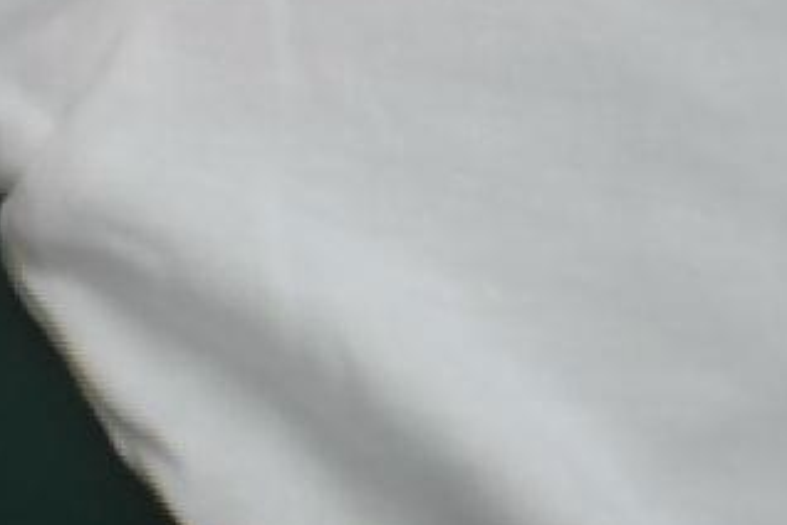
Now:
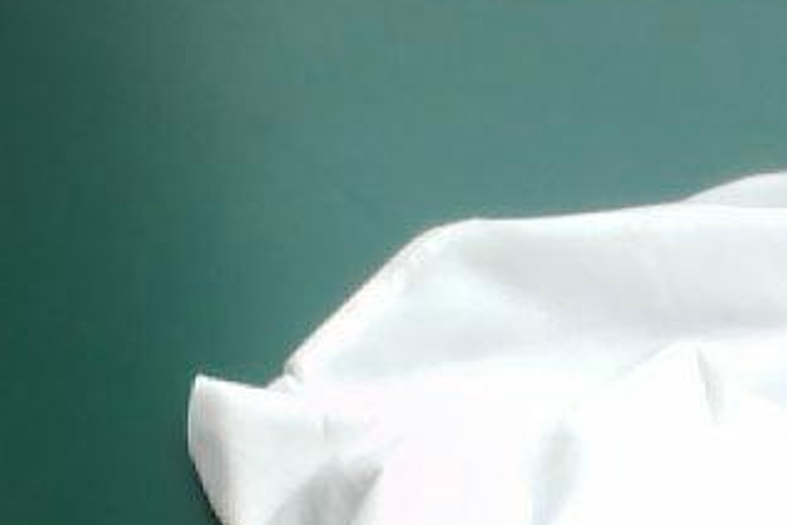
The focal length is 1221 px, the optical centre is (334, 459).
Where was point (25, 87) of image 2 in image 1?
out of view
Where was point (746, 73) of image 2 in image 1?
out of view
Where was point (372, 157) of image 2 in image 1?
out of view
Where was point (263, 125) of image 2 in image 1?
out of view
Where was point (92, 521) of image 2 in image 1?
out of view
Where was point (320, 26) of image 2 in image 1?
out of view
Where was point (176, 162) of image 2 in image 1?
out of view
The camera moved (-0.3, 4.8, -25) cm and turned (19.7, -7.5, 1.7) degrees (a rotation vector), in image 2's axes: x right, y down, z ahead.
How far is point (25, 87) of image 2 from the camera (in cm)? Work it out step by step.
Same point in image 1: out of view, so can't triangulate
Depth: about 42.0 cm
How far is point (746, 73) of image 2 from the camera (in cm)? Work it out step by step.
Same point in image 1: out of view, so can't triangulate
Depth: about 40.5 cm
